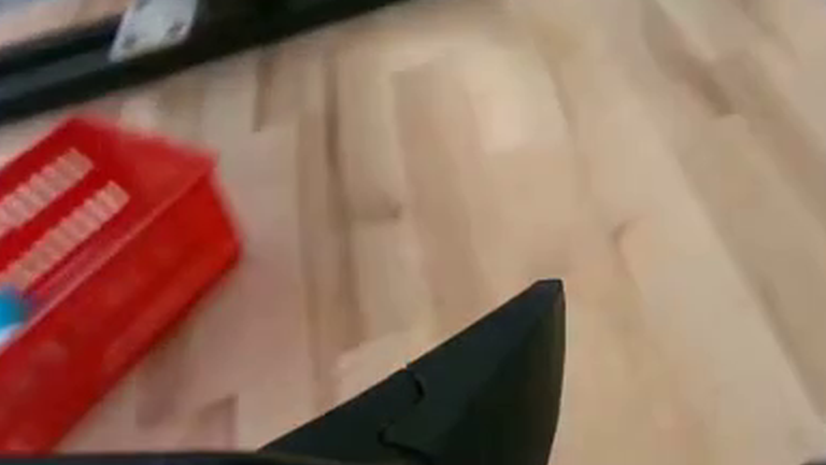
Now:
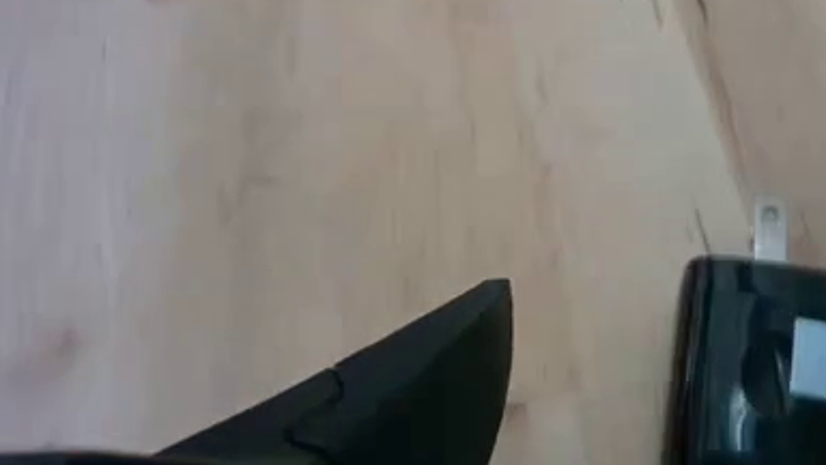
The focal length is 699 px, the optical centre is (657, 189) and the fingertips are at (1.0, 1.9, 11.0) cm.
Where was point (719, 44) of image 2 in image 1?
[785, 319]
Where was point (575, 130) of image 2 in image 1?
[705, 386]
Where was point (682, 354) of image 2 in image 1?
out of view
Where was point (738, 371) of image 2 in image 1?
out of view
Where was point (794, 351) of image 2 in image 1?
out of view
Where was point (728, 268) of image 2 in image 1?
out of view
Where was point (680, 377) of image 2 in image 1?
out of view
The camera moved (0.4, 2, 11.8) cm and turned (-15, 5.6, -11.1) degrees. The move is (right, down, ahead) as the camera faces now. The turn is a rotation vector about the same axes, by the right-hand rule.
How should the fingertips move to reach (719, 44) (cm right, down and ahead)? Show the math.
Same point in image 1: (785, 319)
Lens distortion: small
Without the rotation = (785, 319) rotated by (15, -5.6, 11.1) degrees = (705, 150)
Shift in y = 150 − 44 = 106 px
Pixels from centre = 150 − 189 = -39 px
Depth = (focal length × move down − pixels from centre × move ahead) ÷ shift = (699 × 2 − (-39) × 11.8) ÷ 106 = (1398 − (-460.2)) ÷ 106 = 1858.2 ÷ 106 = 17.5 cm
Right of the camera = (x − centre x) × depth ÷ focal length = (719 − 657) × 17.5 ÷ 699 = 1.6 cm
Down from the camera = (y − centre y) × depth ÷ focal length = (44 − 189) × 17.5 ÷ 699 = -3.6 cm
From the fingertips = (right, down, depth) − fingertips = (1.6, -3.6, 17.5) − (1.0, 1.9, 11.0) = (0.6, -5.5, 6.5) cm
Between the fingers? no
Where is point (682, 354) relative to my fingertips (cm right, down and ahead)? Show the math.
Same point in image 1: out of view, so can't triangulate
Depth ≈ 11.6 cm
Right of the camera = (x − centre x) × depth ÷ focal length = (682 − 657) × 11.6 ÷ 699 = 0.4 cm
Down from the camera = (y − centre y) × depth ÷ focal length = (354 − 189) × 11.6 ÷ 699 = 2.7 cm
From the fingertips = (right, down, depth) − fingertips = (0.4, 2.7, 11.6) − (1.0, 1.9, 11.0) = (-0.6, 0.8, 0.6) cm
Between the fingers? maybe
